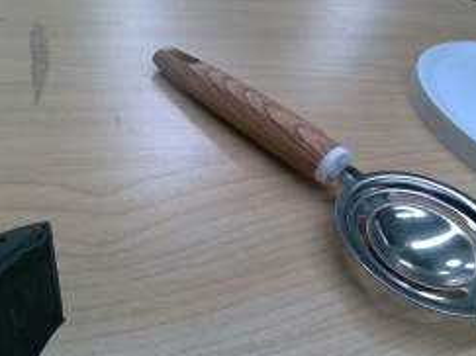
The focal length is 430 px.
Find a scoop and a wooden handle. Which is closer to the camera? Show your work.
Scoop: pixel (416, 227), depth ≈ 15.8 cm
Wooden handle: pixel (267, 122), depth ≈ 18.7 cm
Depths: 15.8 < 18.7
Closer to the camera: scoop
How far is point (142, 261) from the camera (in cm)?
14.5
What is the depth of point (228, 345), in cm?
12.8
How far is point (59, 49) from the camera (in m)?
0.233
